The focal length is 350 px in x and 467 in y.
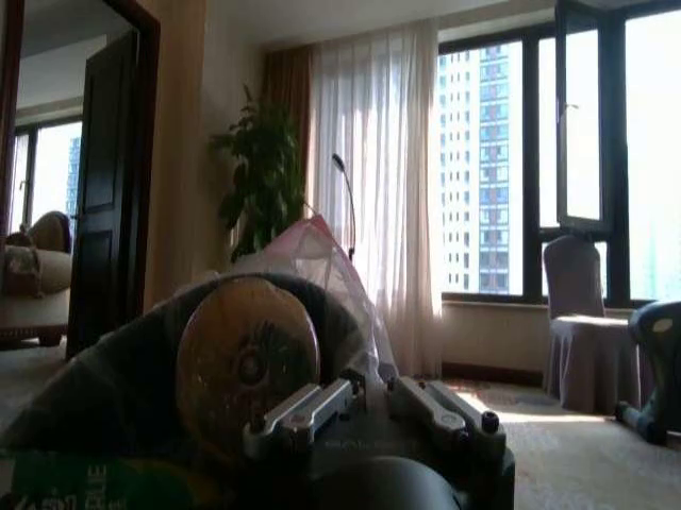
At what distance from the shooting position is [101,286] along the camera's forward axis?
2.67 metres

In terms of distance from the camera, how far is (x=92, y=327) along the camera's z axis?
270.3 cm

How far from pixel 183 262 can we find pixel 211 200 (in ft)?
1.43

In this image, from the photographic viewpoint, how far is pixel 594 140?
108.10 inches

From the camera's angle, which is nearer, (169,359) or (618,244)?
(169,359)

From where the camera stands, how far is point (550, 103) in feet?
9.50

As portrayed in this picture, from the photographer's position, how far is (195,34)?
2.69 metres

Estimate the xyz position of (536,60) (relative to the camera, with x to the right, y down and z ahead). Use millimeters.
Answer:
(1673, -1308, 2956)

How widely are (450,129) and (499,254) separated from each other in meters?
0.95

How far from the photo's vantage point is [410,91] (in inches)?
121.67

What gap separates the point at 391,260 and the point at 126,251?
6.881 feet

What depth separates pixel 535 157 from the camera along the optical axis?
290.1cm

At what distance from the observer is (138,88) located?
266.5 centimetres

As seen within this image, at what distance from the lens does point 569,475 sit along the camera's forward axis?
4.232 feet

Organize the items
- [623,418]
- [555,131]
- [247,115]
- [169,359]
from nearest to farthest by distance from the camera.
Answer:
[169,359] → [623,418] → [555,131] → [247,115]

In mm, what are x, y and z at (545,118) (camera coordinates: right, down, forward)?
(1714, -913, 2905)

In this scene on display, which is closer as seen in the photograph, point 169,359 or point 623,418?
point 169,359

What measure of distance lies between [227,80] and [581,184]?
297.9cm

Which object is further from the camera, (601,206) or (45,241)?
(45,241)

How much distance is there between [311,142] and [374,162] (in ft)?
2.16

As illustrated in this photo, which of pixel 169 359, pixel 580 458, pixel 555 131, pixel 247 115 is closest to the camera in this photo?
pixel 169 359

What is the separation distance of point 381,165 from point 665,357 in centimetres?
216.1

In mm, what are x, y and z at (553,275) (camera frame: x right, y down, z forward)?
(1592, 77, 2592)
